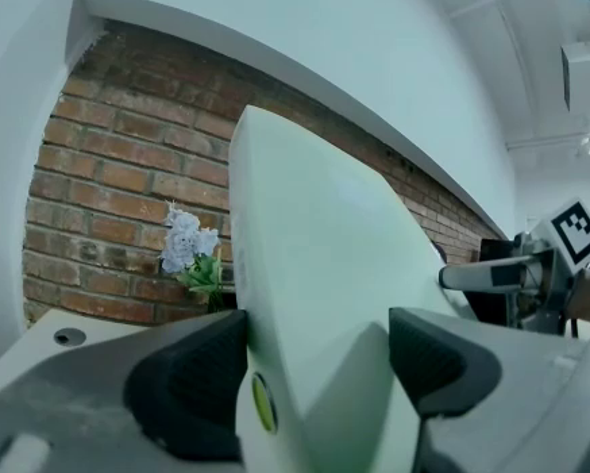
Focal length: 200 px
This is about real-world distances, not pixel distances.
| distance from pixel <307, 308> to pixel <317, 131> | 24 in. |
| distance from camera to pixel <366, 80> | 18 in. |
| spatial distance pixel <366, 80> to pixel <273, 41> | 11 in. |
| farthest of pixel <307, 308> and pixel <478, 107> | Pixel <478, 107>. |
